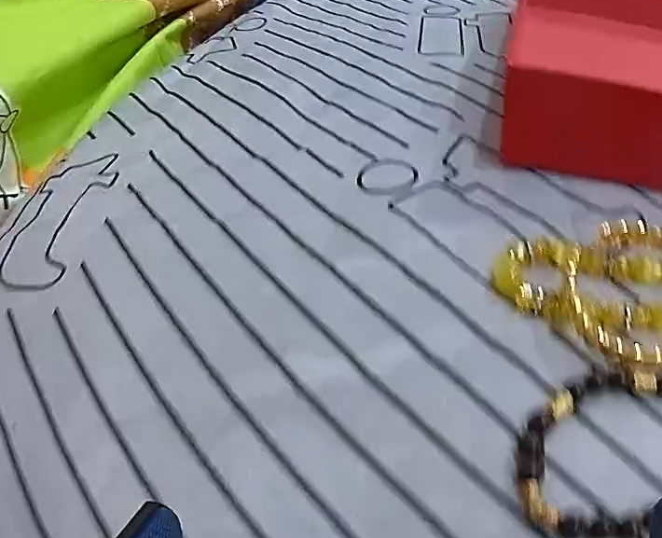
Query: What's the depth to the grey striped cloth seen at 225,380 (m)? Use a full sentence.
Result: From the viewpoint of this photo, the grey striped cloth seen at 225,380 is 0.179 m away.
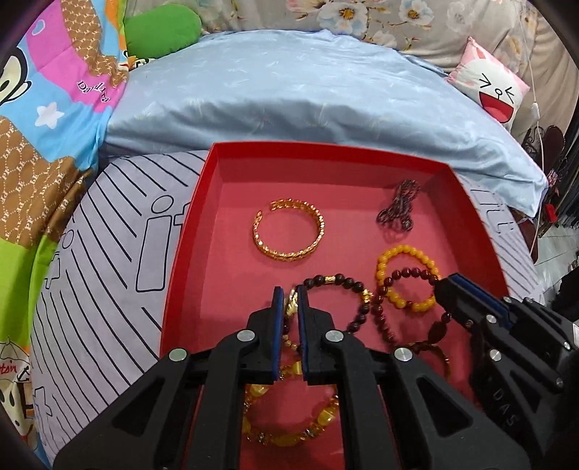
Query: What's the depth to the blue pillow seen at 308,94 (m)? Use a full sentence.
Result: From the viewpoint of this photo, the blue pillow seen at 308,94 is 0.277 m away.
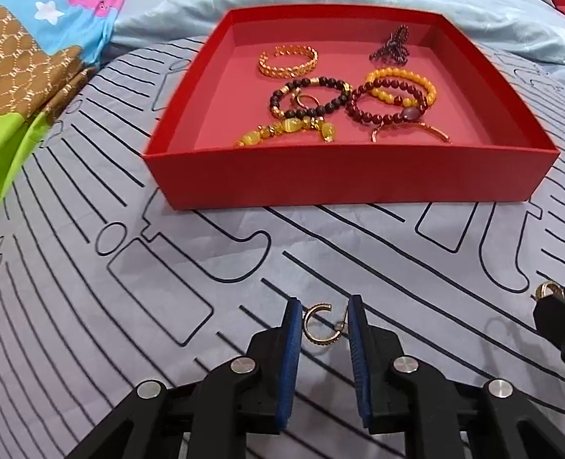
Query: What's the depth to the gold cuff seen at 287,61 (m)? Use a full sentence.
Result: From the viewpoint of this photo, the gold cuff seen at 287,61 is 0.283 m away.
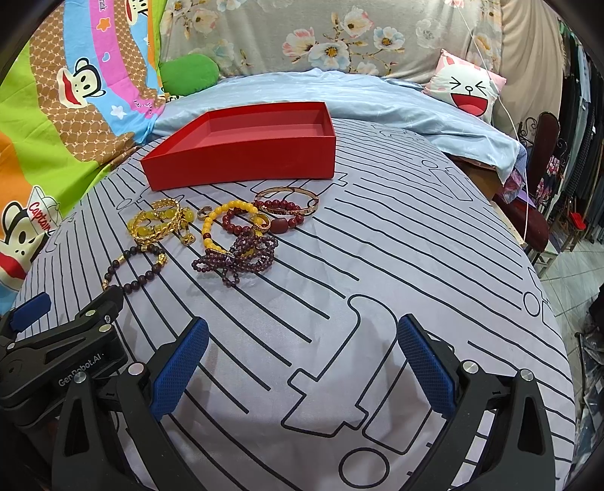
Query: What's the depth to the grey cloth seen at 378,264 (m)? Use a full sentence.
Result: From the viewpoint of this photo, the grey cloth seen at 378,264 is 0.169 m away.
